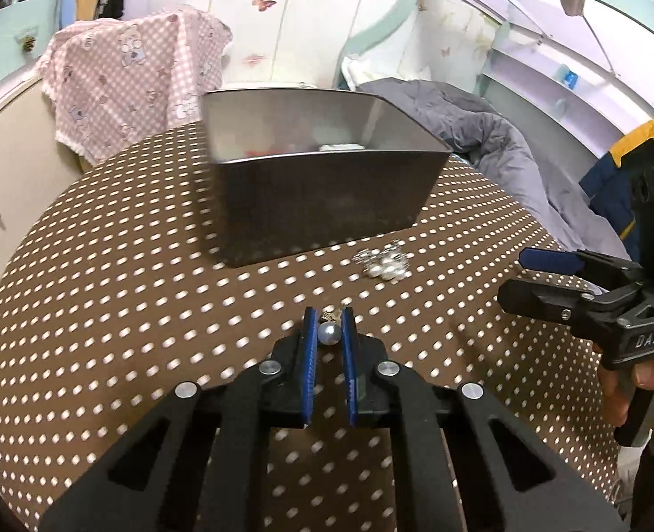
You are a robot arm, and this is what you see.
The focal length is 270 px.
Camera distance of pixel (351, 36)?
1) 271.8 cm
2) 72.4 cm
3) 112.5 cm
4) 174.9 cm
3)
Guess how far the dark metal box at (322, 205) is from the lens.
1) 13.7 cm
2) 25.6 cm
1)
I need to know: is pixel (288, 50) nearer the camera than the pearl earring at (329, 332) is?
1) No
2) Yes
1)
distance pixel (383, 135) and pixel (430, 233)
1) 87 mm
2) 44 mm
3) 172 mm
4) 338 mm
1)
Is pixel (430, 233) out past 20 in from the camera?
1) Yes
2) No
2)
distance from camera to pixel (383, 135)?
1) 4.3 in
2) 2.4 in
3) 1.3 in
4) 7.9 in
4)
